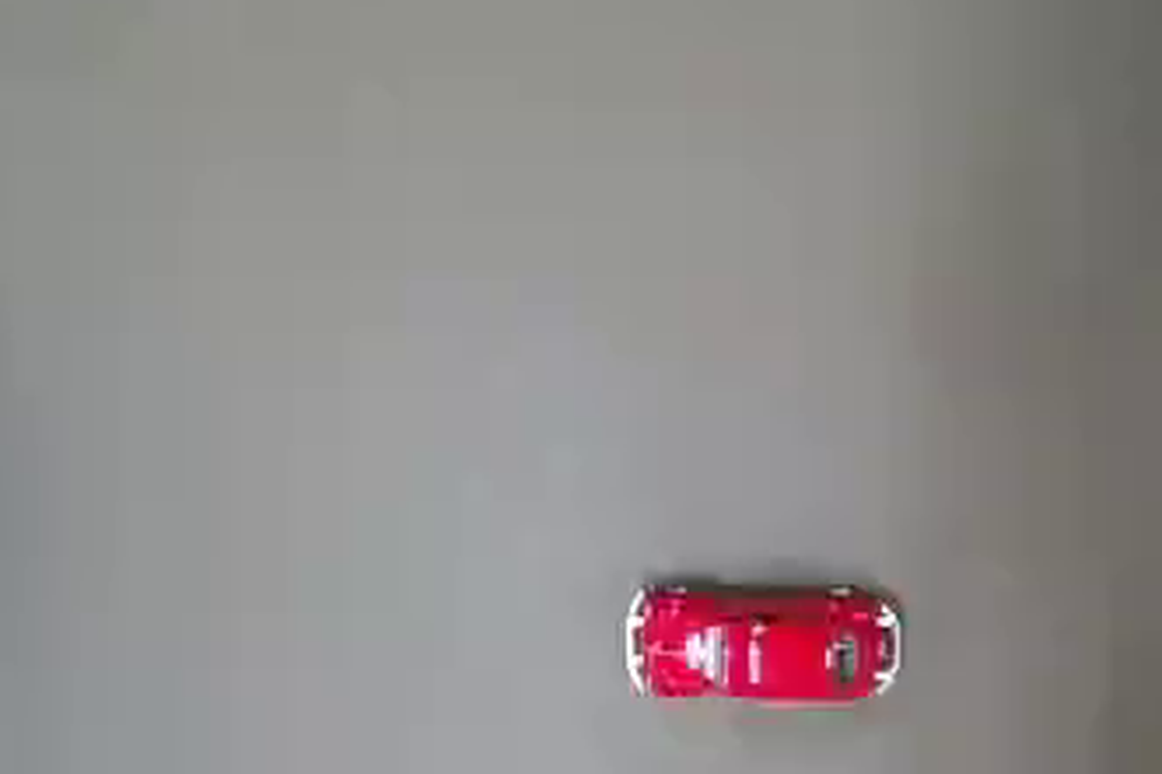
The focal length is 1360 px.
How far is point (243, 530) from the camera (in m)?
0.602
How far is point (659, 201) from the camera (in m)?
0.570
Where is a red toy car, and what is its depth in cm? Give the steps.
Pixel: (698, 642)
Opposite edges: (624, 641), (900, 647)
Size in pixels = sqrt((900 - 624)^2 + (647 - 641)^2) = 276 px
Actual size: about 11.8 cm
Distance from the camera = focal length * actual size / size in pixels = 1360 * 11.8 / 276 = 58.1 cm
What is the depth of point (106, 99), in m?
0.572
